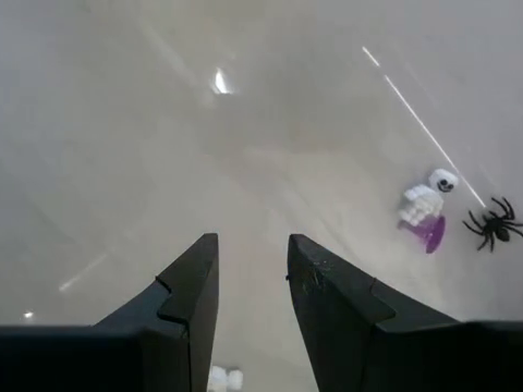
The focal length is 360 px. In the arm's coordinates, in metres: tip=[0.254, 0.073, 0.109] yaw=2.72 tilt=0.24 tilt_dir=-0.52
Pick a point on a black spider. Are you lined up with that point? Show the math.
Black spider: at (497, 222)
Where the gripper would land: (290, 164)
Error right in the picture ≈ 0.119 m
Error up in the picture ≈ -0.028 m
Picture right, in the arm's axes = (cos(yaw), sin(yaw)) = (cos(2.72), sin(2.72)) = (-0.912, 0.409)
Picture up, in the arm's axes = (-sin(yaw), cos(yaw)) = (-0.409, -0.912)
Move = error right × picture right + error up × picture up = 0.119 × (-0.912, 0.409) + (-0.028) × (-0.409, -0.912) = (-0.097, 0.074) m
Goal = tip + move = (0.254, 0.073) + (-0.097, 0.074) = (0.157, 0.147) m
Distance to move = √((-0.097)² + 0.074²) = 0.122 m
Lined up (within 0.02 m)? 0.122 ≥ 0.02, so no
